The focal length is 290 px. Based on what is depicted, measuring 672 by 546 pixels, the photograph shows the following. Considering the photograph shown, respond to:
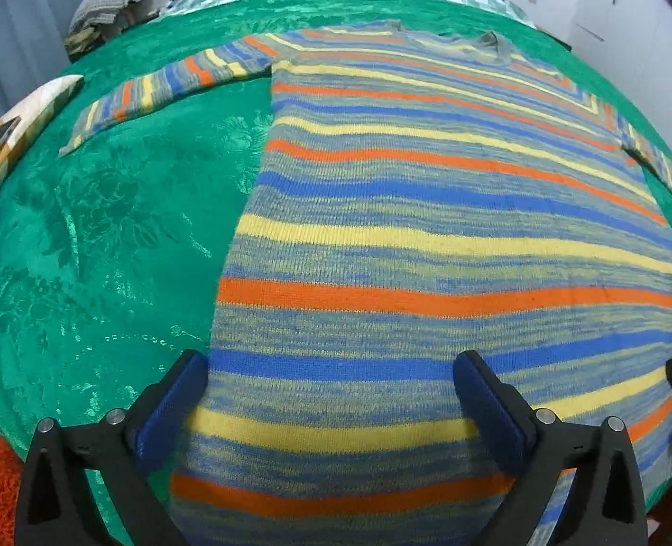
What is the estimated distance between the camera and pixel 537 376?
0.297 ft

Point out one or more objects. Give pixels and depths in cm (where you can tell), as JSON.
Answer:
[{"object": "cushion", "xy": [29, 116]}, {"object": "knitted sweater", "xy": [428, 221], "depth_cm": 12.4}, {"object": "green blanket", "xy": [111, 240], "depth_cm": 12.1}]

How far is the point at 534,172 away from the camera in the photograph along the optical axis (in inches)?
5.71

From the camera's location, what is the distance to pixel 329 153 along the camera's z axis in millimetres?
145

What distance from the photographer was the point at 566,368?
90 mm

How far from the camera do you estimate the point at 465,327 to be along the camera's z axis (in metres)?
0.102

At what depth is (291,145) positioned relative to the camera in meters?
0.145

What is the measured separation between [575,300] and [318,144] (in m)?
0.156

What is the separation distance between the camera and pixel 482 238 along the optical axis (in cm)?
12.0

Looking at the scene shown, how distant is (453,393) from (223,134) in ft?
0.614

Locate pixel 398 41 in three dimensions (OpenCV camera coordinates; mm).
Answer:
(75, -273, 260)

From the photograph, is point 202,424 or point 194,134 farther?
point 194,134

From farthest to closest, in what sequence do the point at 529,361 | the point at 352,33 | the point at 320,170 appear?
the point at 352,33
the point at 320,170
the point at 529,361

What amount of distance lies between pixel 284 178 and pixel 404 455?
125 millimetres

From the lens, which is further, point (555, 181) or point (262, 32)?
point (262, 32)

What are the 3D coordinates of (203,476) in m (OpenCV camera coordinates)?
(-0.044, 0.069, 0.074)

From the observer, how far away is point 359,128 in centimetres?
15.9

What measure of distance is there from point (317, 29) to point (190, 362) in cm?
39.1
